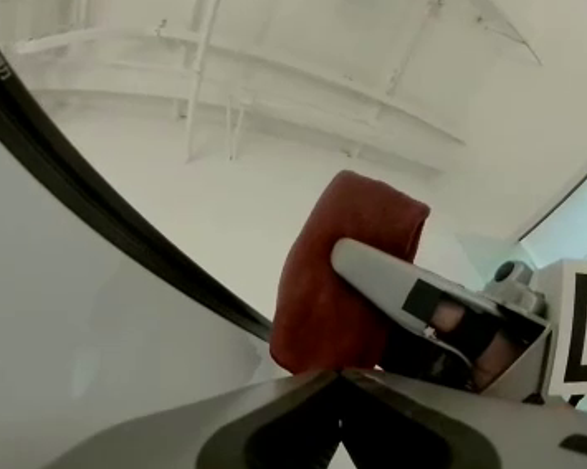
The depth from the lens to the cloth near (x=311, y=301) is 164 mm.
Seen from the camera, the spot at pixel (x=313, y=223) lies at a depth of 175 mm.
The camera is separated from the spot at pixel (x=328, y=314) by 160 mm.
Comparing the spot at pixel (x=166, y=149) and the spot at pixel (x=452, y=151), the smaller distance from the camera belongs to the spot at pixel (x=166, y=149).
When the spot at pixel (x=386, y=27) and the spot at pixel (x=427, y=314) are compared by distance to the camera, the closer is the spot at pixel (x=427, y=314).
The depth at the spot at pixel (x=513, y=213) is 1579 mm.
